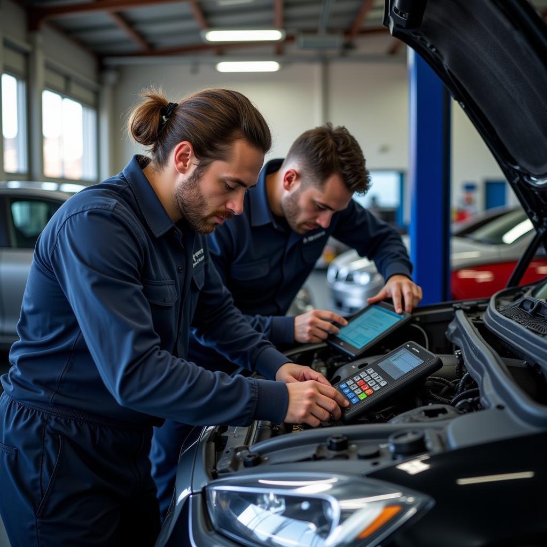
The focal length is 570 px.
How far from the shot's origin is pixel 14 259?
13.0 ft

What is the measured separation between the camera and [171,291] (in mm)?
1299

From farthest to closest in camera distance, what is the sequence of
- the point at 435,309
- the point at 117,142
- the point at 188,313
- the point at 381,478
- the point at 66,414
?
the point at 117,142 → the point at 435,309 → the point at 188,313 → the point at 66,414 → the point at 381,478

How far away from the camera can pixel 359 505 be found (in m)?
0.82

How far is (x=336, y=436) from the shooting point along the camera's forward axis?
0.98 meters

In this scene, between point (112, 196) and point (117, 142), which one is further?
point (117, 142)

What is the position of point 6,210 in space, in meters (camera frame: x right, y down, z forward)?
(-1.91, -0.45, 4.08)

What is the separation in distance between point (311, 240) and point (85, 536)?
1.27 meters

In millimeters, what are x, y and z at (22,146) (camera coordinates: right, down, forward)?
(-4040, -2039, 9164)

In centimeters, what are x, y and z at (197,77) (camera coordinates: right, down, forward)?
(-169, -435, 1267)

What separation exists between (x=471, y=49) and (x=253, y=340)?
956 mm

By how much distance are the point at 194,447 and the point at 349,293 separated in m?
3.43

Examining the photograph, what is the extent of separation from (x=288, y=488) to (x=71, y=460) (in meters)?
0.56

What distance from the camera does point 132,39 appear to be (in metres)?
11.2

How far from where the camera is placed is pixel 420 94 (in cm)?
326

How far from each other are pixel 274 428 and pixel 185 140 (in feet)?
2.21

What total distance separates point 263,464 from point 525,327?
26.2 inches

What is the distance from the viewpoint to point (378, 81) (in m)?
12.9

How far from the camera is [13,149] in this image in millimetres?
8984

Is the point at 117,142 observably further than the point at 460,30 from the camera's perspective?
Yes

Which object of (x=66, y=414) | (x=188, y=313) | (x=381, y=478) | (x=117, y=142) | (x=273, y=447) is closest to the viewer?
(x=381, y=478)

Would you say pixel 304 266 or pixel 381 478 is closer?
pixel 381 478

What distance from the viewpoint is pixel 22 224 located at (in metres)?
4.10
